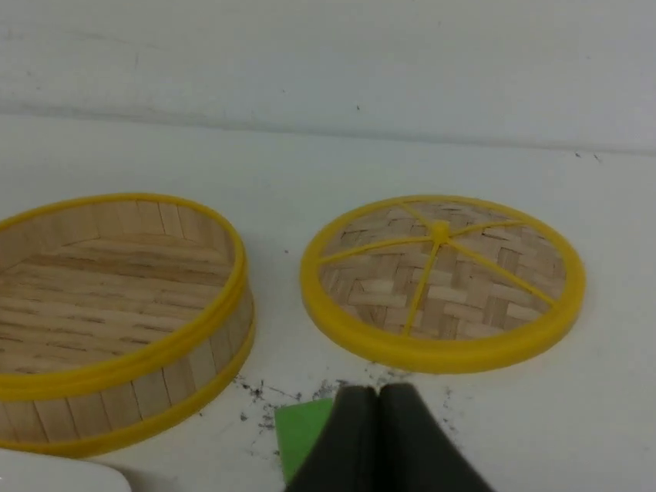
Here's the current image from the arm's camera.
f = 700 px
pixel (400, 25) camera distance:
710 millimetres.
Euclidean distance pixel (364, 203) to pixel (624, 81):
282 millimetres.
measured depth of pixel (217, 410):
446 millimetres.
depth to pixel (562, 277):
507 millimetres.
